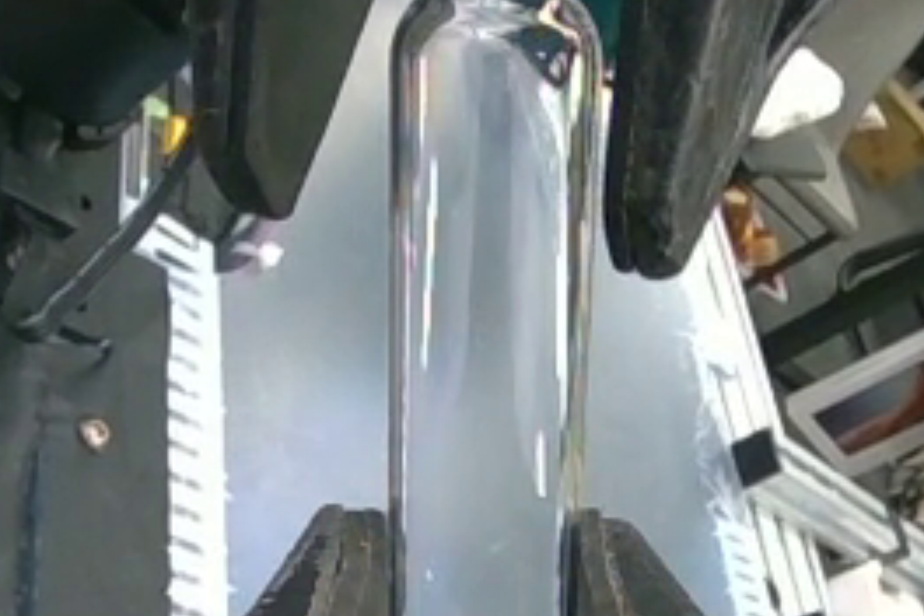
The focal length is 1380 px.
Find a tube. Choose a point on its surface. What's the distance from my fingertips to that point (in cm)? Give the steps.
Where the fingertips would meet: at (480, 536), depth ≈ 14.9 cm
Tube: at (495, 54), depth ≈ 13.5 cm
Forward = object depth - fingertip depth = 13.5 - 14.9 = -1.4 cm
Right of the fingertips ≈ 0.2 cm
Down from the fingertips ≈ -4.9 cm
Total distance = √(forward² + right² + down²) = √((-1.4)² + 0.2² + (-4.9)²) = 5.1 cm
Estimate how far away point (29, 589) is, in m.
0.359
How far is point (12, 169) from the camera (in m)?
0.405
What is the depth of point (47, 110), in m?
0.426
